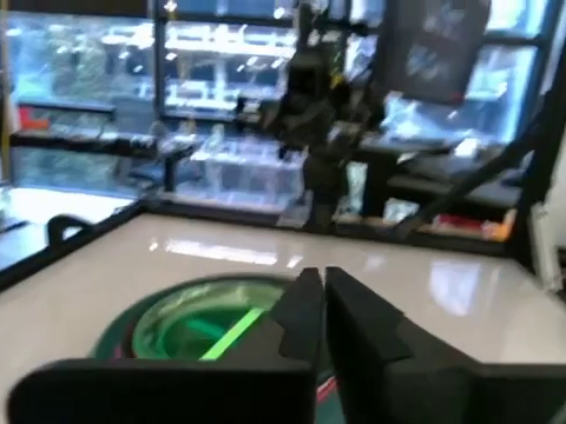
### Between the surface at (86, 297) and the surface at (442, 265), which is further from where the shot was taken?
surface at (442, 265)

### Seen from the camera, which is farther off, the surface at (419, 146) or the surface at (216, 322)?
surface at (419, 146)

### Camera-to-surface at (171, 87) range (mm)? Digits only.
3216

### Which is the far one, the surface at (15, 53) or the surface at (204, 302)?
surface at (15, 53)

### The surface at (442, 265) is how far from the surface at (171, 87) (mm)? Digits only.
3058

